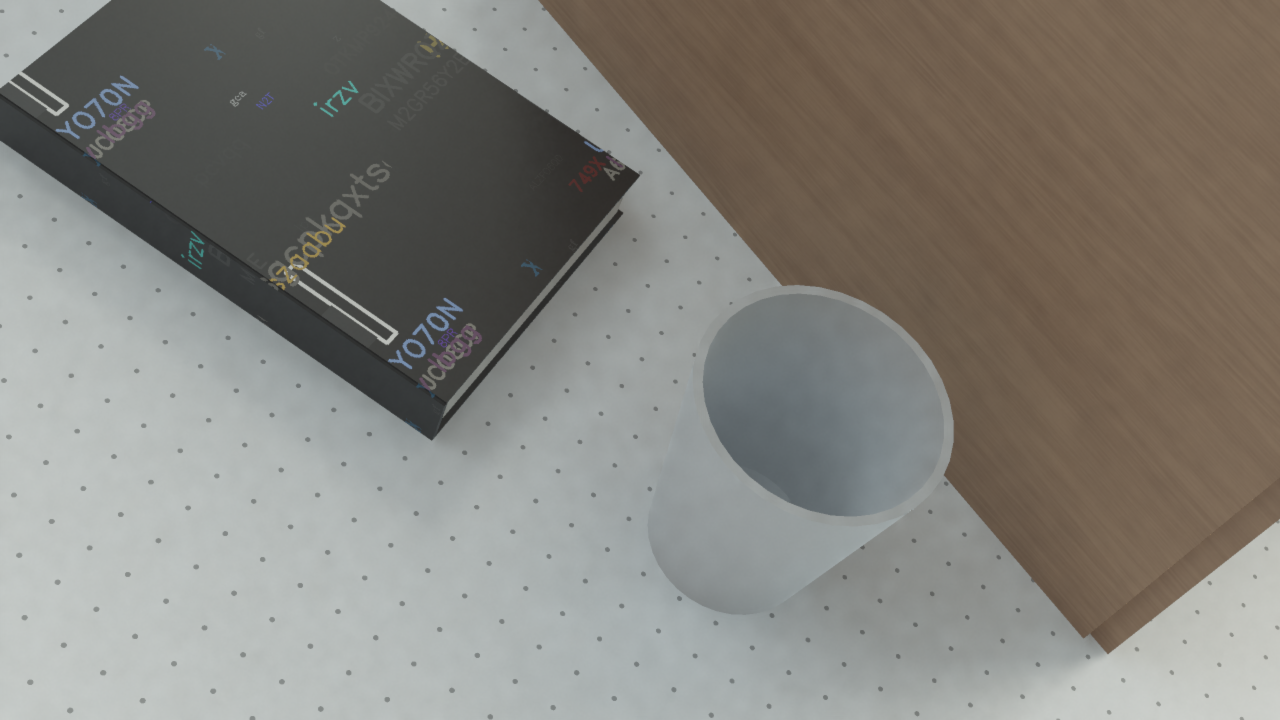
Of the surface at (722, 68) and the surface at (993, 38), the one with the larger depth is the surface at (722, 68).
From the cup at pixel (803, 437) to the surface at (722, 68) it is 0.134m.
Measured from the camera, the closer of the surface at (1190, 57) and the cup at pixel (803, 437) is the surface at (1190, 57).
